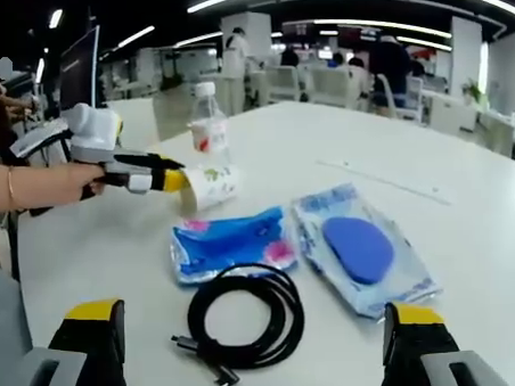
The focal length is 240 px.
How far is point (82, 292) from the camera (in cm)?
22.8
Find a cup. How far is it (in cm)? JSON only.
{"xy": [211, 187], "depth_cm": 33.5}
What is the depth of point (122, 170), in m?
0.288
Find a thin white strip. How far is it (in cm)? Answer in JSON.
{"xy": [370, 178], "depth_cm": 41.5}
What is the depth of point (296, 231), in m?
0.300
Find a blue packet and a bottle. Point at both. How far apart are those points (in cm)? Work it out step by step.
Blue packet: pixel (231, 243), depth ~ 26.6 cm
Bottle: pixel (206, 136), depth ~ 37.8 cm
Offset across the image ~ 15.9 cm
Depth offset = 37.8 - 26.6 = 11.2 cm
Straight-line distance = sqrt(offset across the image**2 + depth offset**2) = sqrt(15.9**2 + 11.2**2) = 19.4 cm
